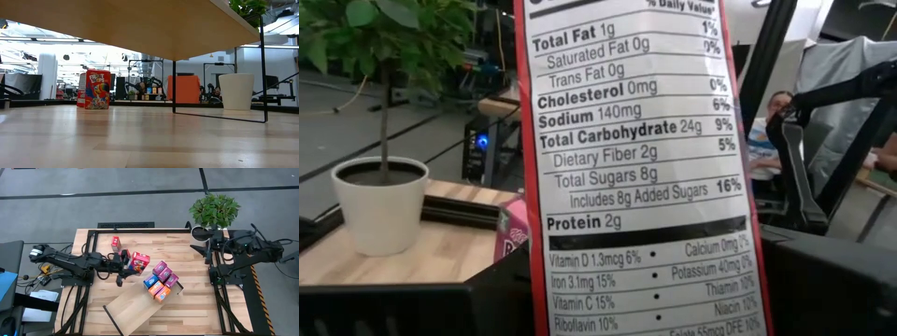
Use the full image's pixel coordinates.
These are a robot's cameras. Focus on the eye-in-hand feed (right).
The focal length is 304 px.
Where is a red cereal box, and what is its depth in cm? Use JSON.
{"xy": [640, 168], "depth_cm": 5.8}
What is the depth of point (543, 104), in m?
0.064
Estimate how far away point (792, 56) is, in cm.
233.7
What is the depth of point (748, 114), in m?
0.575
